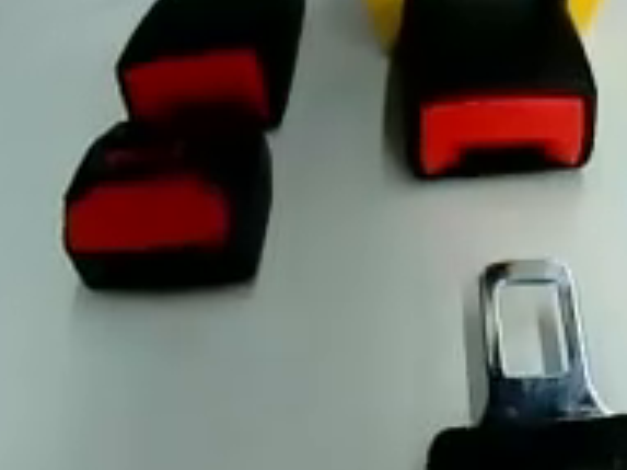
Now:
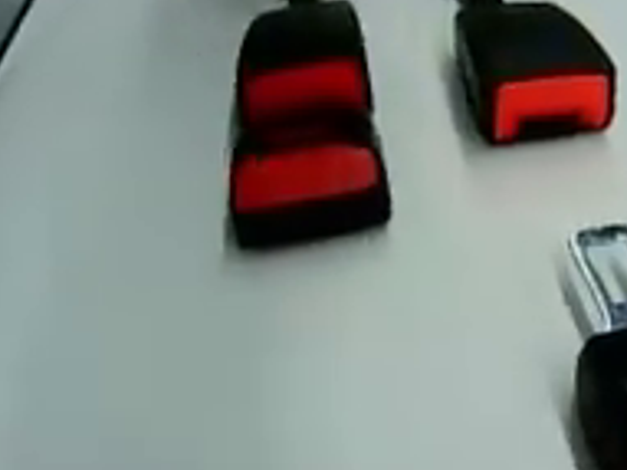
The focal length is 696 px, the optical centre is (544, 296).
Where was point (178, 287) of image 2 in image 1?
[21, 327]
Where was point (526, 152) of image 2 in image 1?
[470, 189]
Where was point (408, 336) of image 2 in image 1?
[236, 453]
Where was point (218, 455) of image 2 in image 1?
out of view
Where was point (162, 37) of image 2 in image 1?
out of view
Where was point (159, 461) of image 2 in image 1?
out of view
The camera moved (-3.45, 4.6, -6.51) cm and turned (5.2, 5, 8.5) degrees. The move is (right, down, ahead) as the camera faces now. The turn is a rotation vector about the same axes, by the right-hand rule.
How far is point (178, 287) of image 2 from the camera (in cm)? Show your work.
Same point in image 1: (21, 327)
Lens distortion: too large to triangulate
Depth by eye ~ 20.0 cm
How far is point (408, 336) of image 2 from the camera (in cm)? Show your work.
Same point in image 1: (236, 453)
Lens distortion: too large to triangulate
Depth by eye ~ 19.5 cm
